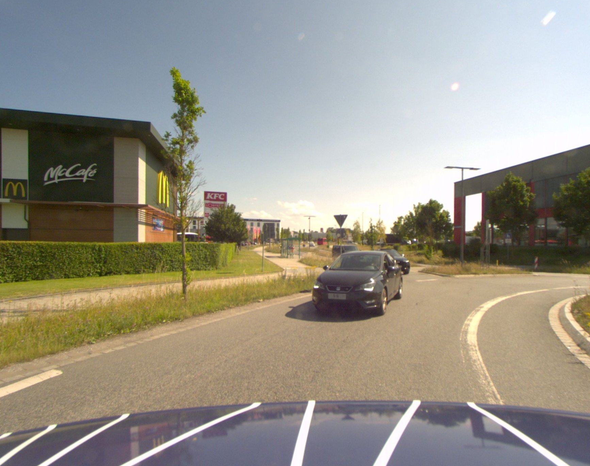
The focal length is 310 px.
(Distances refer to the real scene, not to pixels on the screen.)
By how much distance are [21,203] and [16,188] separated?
90.9 inches

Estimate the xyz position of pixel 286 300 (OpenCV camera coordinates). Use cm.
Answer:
(-22, 215, 975)

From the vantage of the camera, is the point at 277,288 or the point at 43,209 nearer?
the point at 277,288

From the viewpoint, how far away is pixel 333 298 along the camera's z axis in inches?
276

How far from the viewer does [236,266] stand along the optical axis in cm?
2393

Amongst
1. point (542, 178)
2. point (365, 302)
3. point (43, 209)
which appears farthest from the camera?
point (542, 178)

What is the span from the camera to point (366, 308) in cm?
685

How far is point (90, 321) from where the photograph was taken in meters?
6.34

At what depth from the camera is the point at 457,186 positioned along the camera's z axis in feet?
166

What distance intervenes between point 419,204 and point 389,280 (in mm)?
46028

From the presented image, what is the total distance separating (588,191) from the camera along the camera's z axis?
2420cm

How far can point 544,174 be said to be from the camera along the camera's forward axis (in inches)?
1397

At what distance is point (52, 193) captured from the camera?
69.3 ft

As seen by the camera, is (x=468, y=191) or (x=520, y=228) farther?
(x=468, y=191)

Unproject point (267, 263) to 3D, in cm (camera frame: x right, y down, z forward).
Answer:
(-230, 275, 2740)

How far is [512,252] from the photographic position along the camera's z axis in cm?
3209

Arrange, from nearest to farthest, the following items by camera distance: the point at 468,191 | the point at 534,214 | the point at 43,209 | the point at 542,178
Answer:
1. the point at 43,209
2. the point at 534,214
3. the point at 542,178
4. the point at 468,191

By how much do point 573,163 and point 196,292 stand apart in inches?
1633

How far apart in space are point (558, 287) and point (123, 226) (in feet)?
81.1

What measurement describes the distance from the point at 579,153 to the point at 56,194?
4733 cm

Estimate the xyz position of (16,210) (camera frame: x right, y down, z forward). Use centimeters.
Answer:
(-1748, -132, 2073)

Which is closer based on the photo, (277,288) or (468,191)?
(277,288)

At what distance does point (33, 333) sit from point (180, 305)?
2500 millimetres
